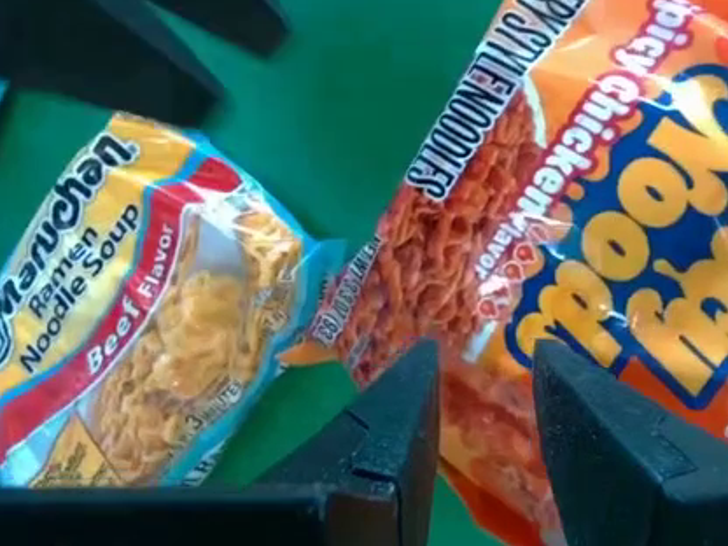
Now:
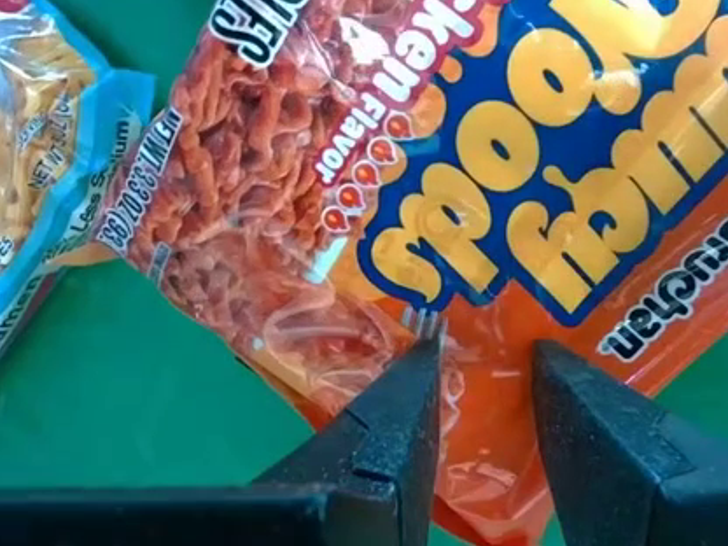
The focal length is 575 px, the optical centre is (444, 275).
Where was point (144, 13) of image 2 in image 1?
[327, 181]
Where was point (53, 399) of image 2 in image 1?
hidden
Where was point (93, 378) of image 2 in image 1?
hidden
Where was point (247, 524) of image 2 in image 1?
on the gripper
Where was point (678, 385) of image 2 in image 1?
out of view
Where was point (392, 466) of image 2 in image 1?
on the gripper
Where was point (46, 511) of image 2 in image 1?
on the gripper
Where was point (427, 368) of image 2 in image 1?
on the gripper
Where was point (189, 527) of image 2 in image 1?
on the gripper
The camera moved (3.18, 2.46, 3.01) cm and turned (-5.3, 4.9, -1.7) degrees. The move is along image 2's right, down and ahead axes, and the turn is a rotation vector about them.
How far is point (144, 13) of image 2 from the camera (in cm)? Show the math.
Match in image 1: (327, 181)
Lens distortion: small
Without the rotation = (327, 181) rotated by (5.3, -4.9, 1.7) degrees = (276, 118)
Parallax in x = 276 − 144 = 132 px
Pixels from centre = 276 − 444 = -168 px
Depth = (focal length × move right − pixels from centre × move ahead) ÷ parallax = (575 × 3.18 − (-168) × 3.01) ÷ 132 = (1828.5 − (-505.68)) ÷ 132 = 2334.18 ÷ 132 = 17.7 cm
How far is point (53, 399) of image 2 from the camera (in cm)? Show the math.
Match in image 1: hidden, so can't triangulate
Depth by eye ≈ 17.3 cm
